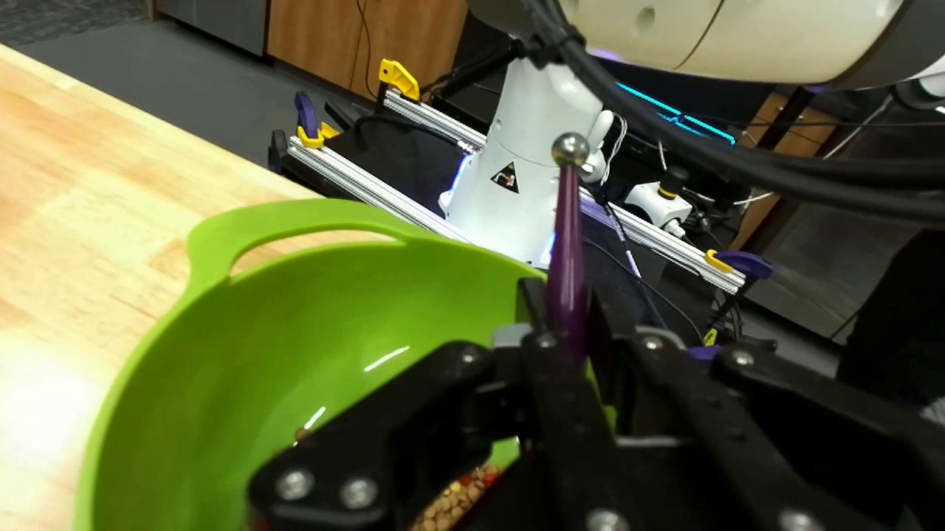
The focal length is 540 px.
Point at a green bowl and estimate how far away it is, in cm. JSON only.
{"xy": [317, 324], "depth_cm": 22.9}
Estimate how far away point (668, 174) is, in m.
0.85
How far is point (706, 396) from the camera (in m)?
0.10
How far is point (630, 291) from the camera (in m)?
0.70
